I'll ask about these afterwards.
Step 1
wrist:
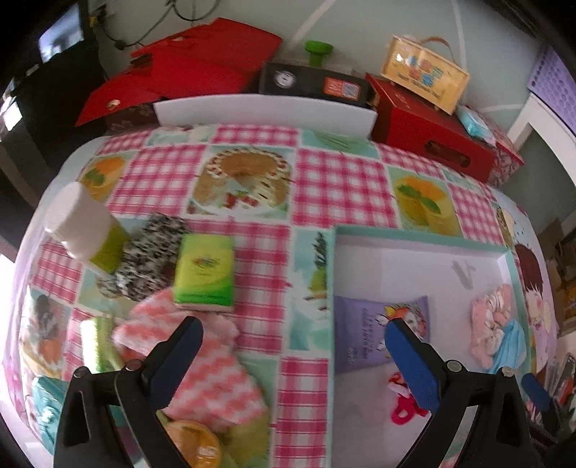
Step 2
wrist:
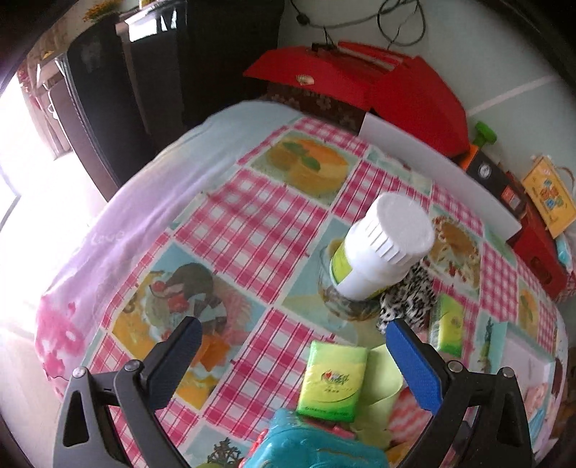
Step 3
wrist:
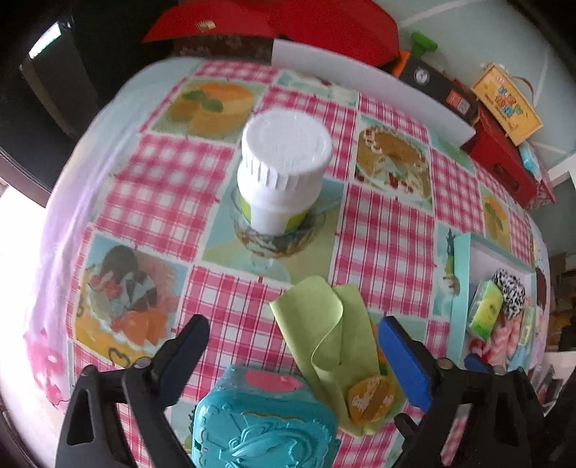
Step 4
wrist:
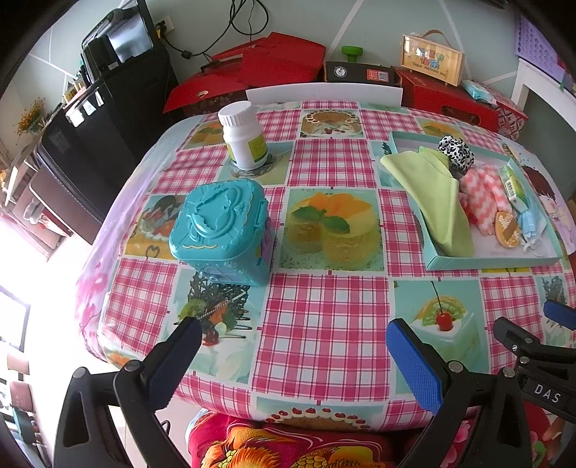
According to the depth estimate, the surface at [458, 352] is 15.9 cm from the camera.
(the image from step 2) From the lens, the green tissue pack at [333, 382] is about 14.6 cm away.
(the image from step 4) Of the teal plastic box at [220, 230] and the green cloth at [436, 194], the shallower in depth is the teal plastic box.
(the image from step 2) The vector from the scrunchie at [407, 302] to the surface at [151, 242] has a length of 26.0 cm.
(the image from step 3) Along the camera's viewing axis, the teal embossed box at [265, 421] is 8.9 cm out.
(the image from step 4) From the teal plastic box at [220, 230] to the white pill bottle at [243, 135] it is 18.2 cm.
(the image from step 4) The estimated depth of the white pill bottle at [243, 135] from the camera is 27.0 cm.
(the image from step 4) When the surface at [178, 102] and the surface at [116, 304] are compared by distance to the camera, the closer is the surface at [116, 304].
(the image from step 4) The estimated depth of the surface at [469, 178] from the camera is 20.7 cm.
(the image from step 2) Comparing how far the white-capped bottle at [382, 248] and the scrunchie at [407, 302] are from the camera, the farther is the scrunchie.
